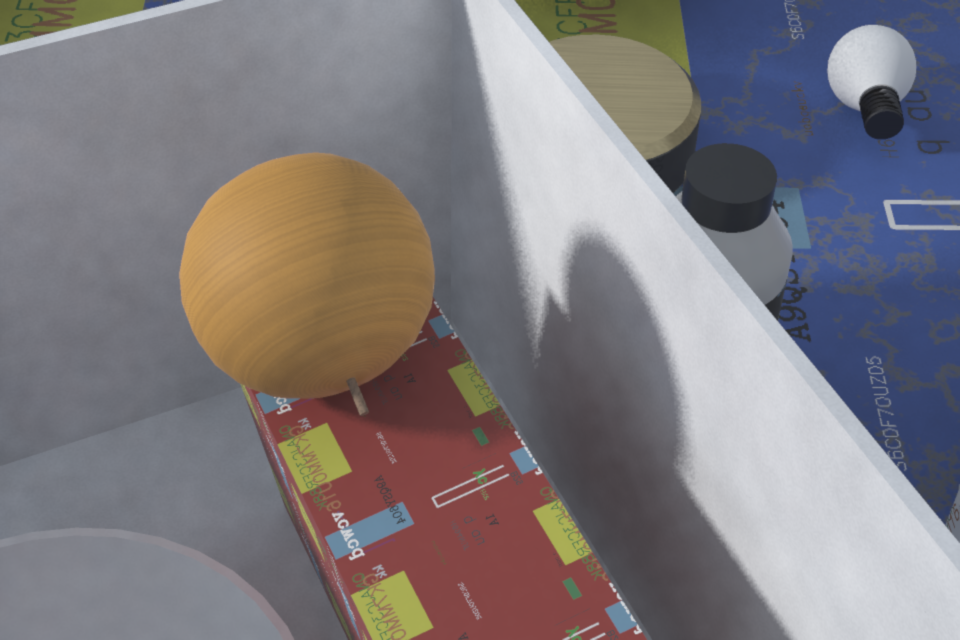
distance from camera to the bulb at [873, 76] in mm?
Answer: About 670 mm.
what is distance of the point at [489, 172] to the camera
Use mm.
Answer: About 514 mm.
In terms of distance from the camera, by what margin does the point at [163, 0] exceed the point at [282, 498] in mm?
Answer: About 217 mm.
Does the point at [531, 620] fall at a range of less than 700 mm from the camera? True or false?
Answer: True.
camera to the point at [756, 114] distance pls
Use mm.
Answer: About 696 mm.
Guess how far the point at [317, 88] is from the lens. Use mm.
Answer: About 498 mm.
